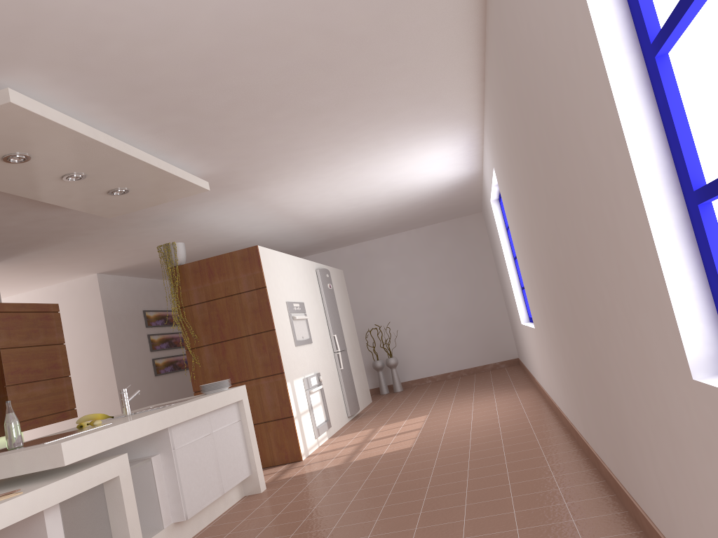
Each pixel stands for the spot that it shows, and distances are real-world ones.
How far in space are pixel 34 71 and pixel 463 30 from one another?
2220 millimetres

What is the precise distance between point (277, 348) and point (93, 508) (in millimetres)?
2764

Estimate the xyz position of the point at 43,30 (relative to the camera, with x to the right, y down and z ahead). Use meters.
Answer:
(-1.32, -1.00, 2.61)

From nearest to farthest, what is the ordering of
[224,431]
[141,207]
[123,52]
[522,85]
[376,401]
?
1. [522,85]
2. [123,52]
3. [224,431]
4. [141,207]
5. [376,401]

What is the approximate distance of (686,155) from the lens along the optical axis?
4.37ft

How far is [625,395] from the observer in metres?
2.13

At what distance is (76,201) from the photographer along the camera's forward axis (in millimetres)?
4481

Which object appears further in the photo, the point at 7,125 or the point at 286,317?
the point at 286,317

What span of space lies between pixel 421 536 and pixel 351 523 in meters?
0.57

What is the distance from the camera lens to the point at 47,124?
3160mm

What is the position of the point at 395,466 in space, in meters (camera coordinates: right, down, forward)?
(0.27, 1.42, 4.49)

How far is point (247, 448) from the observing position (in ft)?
15.3

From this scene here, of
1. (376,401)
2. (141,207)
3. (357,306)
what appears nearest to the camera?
(141,207)

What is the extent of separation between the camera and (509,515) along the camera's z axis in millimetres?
2890

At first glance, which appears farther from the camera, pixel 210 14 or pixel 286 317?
pixel 286 317

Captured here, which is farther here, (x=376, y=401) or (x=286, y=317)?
(x=376, y=401)

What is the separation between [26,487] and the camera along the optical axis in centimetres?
270

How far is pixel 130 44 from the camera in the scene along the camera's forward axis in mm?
2860

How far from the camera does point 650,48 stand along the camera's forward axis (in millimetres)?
1372

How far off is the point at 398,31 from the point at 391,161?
8.32 feet

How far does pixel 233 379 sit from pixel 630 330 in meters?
4.44

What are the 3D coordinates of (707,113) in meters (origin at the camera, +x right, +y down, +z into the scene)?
(0.78, -0.35, 1.38)

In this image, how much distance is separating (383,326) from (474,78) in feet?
21.1
